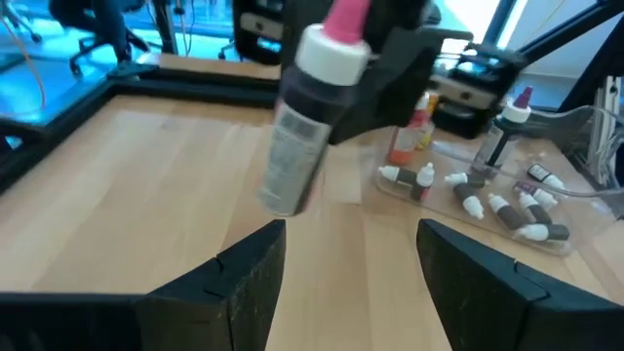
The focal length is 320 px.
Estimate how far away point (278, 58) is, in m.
0.242
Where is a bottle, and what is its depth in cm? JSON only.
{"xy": [322, 78], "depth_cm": 13.4}
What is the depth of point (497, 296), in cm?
6.3
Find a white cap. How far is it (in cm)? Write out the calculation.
Pixel: (332, 59)
Edge pixels: (322, 81), (337, 42)
Size in pixels = √((337 - 322)² + (81 - 42)²) = 42 px
True size ≈ 1.6 cm
Depth = focal length × true size / size in pixels = 320 × 1.6 / 42 = 12.2 cm
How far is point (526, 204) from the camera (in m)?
0.318
